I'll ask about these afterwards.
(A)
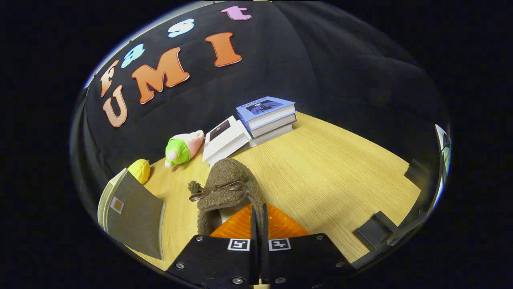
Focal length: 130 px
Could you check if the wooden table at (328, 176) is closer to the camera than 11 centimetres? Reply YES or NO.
NO
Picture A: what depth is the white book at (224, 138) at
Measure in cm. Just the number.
42.6
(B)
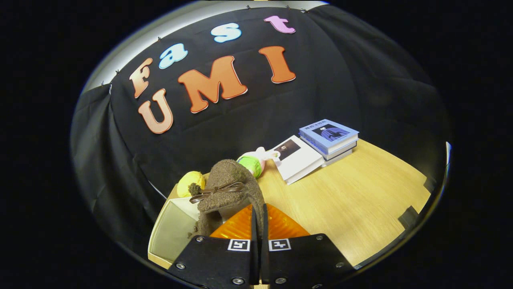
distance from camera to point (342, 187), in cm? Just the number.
34.3
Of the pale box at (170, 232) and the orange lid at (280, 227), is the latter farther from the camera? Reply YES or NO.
NO
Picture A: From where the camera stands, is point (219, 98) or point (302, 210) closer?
point (302, 210)
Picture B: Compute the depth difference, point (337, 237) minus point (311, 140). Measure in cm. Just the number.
-32.2
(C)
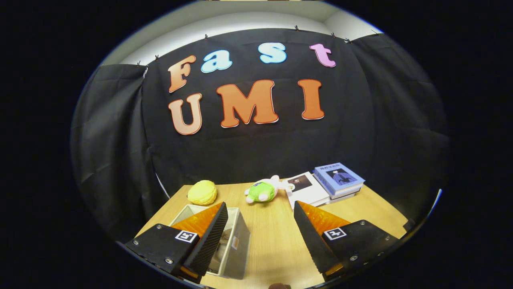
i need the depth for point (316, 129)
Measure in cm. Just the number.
79.8
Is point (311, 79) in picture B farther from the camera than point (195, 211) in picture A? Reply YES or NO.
YES
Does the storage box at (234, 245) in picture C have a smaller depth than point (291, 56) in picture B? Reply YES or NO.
YES
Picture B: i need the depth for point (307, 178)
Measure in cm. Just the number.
44.8
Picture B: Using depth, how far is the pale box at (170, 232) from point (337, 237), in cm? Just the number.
45.0
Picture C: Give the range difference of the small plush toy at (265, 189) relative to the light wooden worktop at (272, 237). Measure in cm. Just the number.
16.3
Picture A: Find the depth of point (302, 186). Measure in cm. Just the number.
23.6
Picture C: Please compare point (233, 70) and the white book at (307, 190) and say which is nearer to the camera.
white book at (307, 190)
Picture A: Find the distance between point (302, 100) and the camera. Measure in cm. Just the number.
79.7
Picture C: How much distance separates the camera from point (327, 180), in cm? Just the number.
51.7
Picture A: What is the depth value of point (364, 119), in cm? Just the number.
63.1
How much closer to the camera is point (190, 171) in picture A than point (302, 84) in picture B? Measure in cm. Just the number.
29.0
